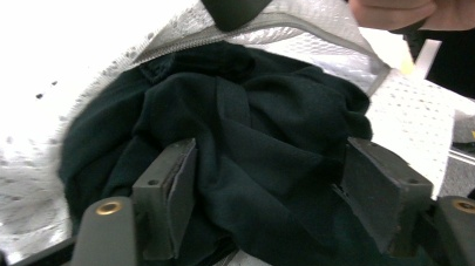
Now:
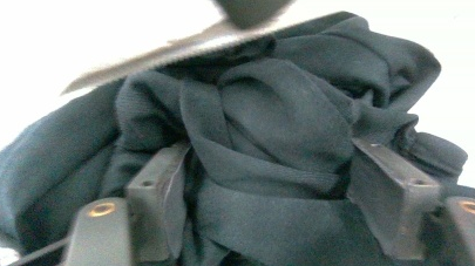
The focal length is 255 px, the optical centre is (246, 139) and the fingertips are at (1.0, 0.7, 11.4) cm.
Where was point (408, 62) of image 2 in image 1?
[347, 95]
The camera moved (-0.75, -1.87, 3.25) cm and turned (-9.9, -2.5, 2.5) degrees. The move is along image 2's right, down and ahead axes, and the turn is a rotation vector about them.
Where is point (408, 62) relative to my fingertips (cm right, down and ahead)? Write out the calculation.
Match in image 1: (347, 95)
Lens distortion: small
With the camera's turn undone = (347, 95) rotated by (9.9, 2.5, -2.5) degrees = (362, 41)
Shift in x = 362 − 408 = -46 px
Pixels from centre = 362 − 246 = 116 px
Depth = (focal length × move right − pixels from centre × move ahead) / shift = (255 × (-0.75) − 116 × 3.25) / (-46) = (-191.25 − 377) / (-46) = -568.25 / (-46) = 12.4 cm
Right of the camera = (x − centre x) × depth / focal length = (408 − 246) × 12.4 / 255 = 7.9 cm
Down from the camera = (y − centre y) × depth / focal length = (62 − 139) × 12.4 / 255 = -3.7 cm
From the fingertips = (right, down, depth) − fingertips = (7.9, -3.7, 12.4) − (1.0, 0.7, 11.4) = (6.9, -4.4, 1.0) cm
If I closed now, would that point be between the fingertips? no
